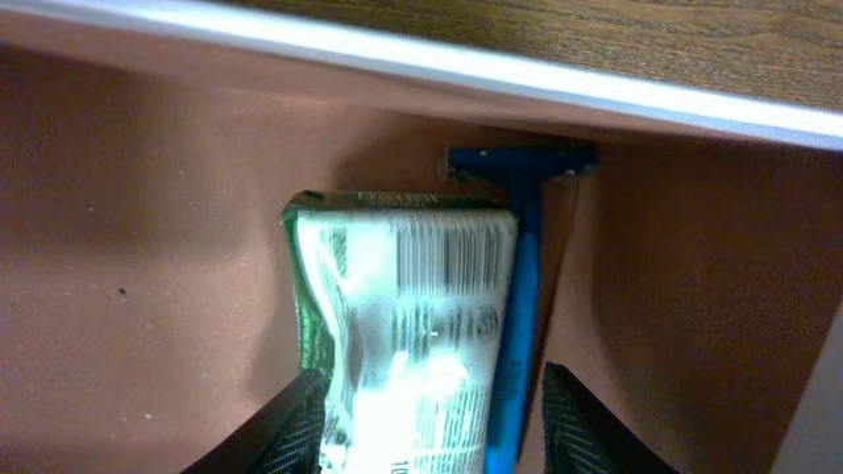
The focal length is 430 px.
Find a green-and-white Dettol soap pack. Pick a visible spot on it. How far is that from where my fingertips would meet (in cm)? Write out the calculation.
Where the fingertips would meet: at (416, 392), depth ≈ 9.5 cm
Green-and-white Dettol soap pack: at (402, 256), depth ≈ 9.9 cm
Ahead = object depth - fingertip depth = 9.9 - 9.5 = 0.4 cm
Right of the fingertips ≈ -0.3 cm
Down from the fingertips ≈ -3.0 cm
Straight-line distance = sqrt(ahead^2 + right^2 + down^2) = sqrt(0.4^2 + (-0.3)^2 + (-3.0)^2) = 3.0 cm
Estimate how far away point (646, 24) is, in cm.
12.3
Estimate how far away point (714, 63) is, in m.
0.128
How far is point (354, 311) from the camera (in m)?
0.099
